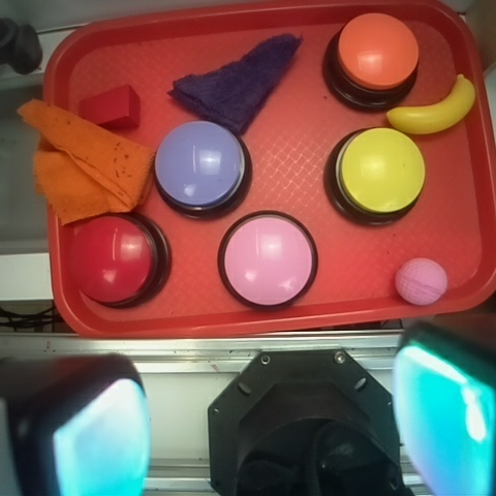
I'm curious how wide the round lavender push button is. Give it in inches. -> 3.0 inches
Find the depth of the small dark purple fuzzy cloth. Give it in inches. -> 11.8 inches
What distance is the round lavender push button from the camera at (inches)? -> 11.0 inches
